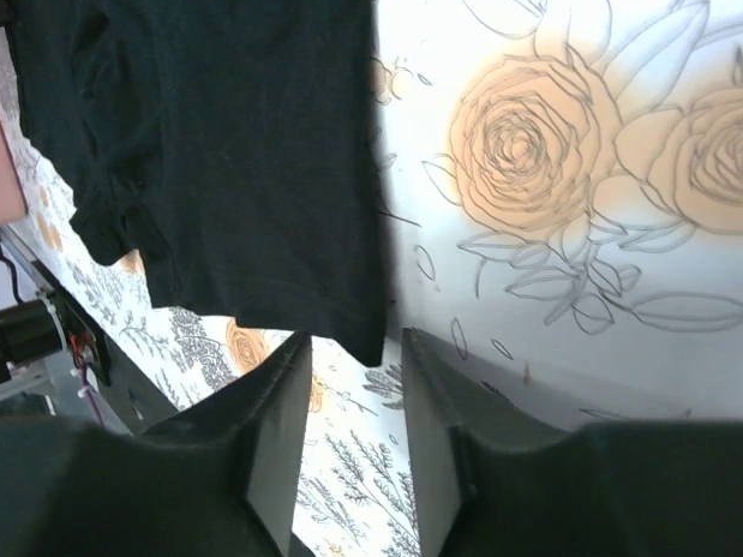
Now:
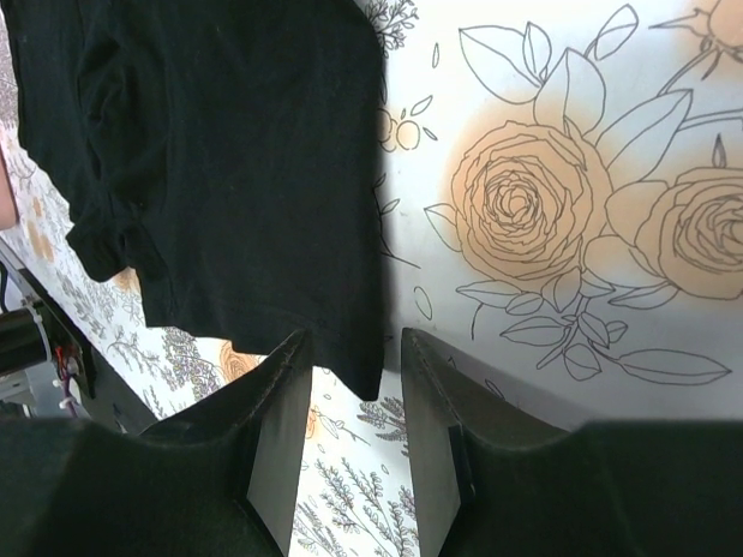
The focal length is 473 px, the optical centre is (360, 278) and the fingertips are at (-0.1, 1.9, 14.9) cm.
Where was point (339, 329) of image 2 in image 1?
[340, 296]
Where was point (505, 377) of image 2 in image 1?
[513, 336]
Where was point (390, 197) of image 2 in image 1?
[386, 152]
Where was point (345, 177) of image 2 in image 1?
[338, 134]
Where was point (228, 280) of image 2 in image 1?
[227, 254]
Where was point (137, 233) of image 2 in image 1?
[138, 213]
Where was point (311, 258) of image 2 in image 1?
[308, 223]
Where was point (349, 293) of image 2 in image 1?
[348, 256]
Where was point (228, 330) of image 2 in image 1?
[231, 306]
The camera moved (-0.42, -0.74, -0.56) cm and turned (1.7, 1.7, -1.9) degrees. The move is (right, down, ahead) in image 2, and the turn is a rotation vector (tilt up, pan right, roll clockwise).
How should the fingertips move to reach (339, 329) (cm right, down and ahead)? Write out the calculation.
In image 1: (340, 296)
Lens distortion: small
Corrected for the turn = (340, 296) rotated by (-1.7, -1.7, 1.9) degrees = (325, 309)
Shift in y = 309 − 329 = -20 px
Pixels from centre = 309 − 278 = 31 px
Depth = (focal length × move down − pixels from centre × move ahead) / shift = (473 × (-0.74) − 31 × (-0.56)) / (-20) = (-350.02 − (-17.36)) / (-20) = -332.66 / (-20) = 16.6 cm
Right of the camera = (x − centre x) × depth / focal length = (339 − 360) × 16.6 / 473 = -0.7 cm
Down from the camera = (y − centre y) × depth / focal length = (329 − 278) × 16.6 / 473 = 1.8 cm
From the fingertips = (right, down, depth) − fingertips = (-0.7, 1.8, 16.6) − (-0.1, 1.9, 14.9) = (-0.6, -0.1, 1.7) cm
Would closing now pinch that exact spot? maybe
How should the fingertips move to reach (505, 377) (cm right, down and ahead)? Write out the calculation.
In image 1: (513, 336)
Lens distortion: small
Corrected for the turn = (513, 336) rotated by (-1.7, -1.7, 1.9) degrees = (496, 355)
Shift in y = 355 − 377 = -22 px
Pixels from centre = 355 − 278 = 77 px
Depth = (focal length × move down − pixels from centre × move ahead) / shift = (473 × (-0.74) − 77 × (-0.56)) / (-22) = (-350.02 − (-43.12)) / (-22) = -306.9 / (-22) = 13.9 cm
Right of the camera = (x − centre x) × depth / focal length = (505 − 360) × 13.9 / 473 = 4.3 cm
Down from the camera = (y − centre y) × depth / focal length = (377 − 278) × 13.9 / 473 = 2.9 cm
From the fingertips = (right, down, depth) − fingertips = (4.3, 2.9, 13.9) − (-0.1, 1.9, 14.9) = (4.4, 1.0, -1.0) cm
Would closing now pinch that exact spot? maybe
